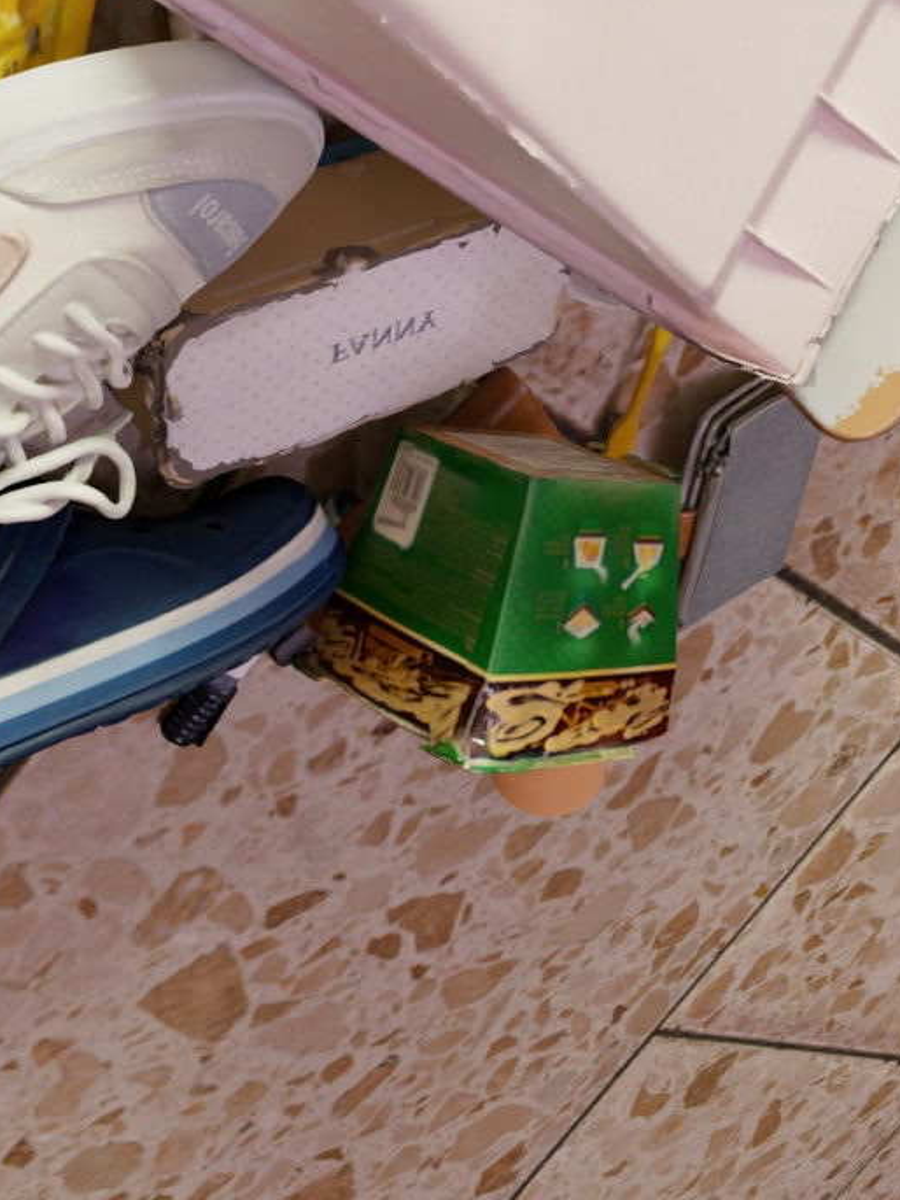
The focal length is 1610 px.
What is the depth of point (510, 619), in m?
0.55
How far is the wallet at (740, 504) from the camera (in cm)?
80.0
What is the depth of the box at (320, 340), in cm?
55.9
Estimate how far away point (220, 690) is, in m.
0.66
